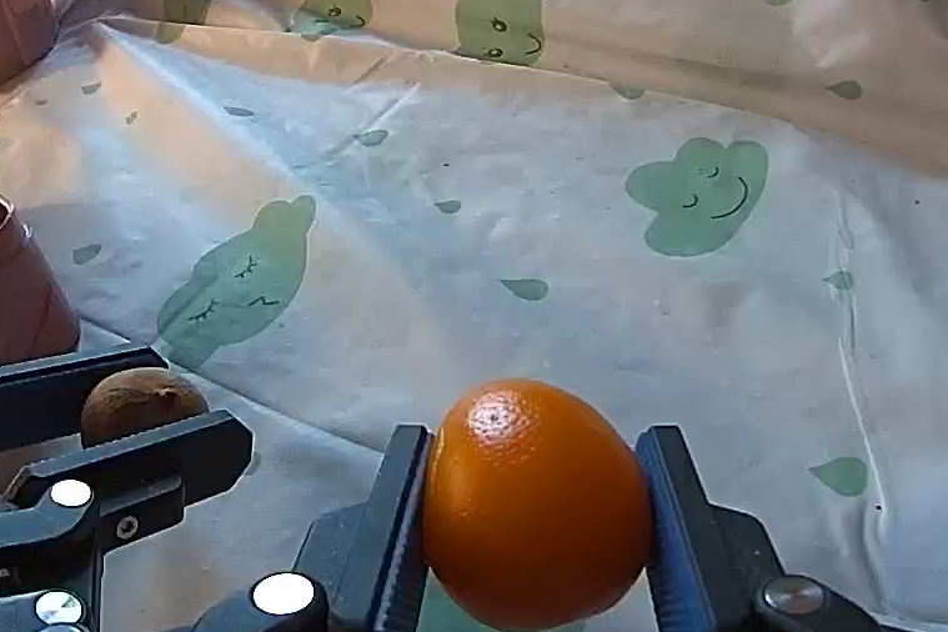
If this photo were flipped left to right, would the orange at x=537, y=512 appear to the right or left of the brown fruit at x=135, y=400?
left
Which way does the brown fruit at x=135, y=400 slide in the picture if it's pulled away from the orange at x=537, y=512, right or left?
left
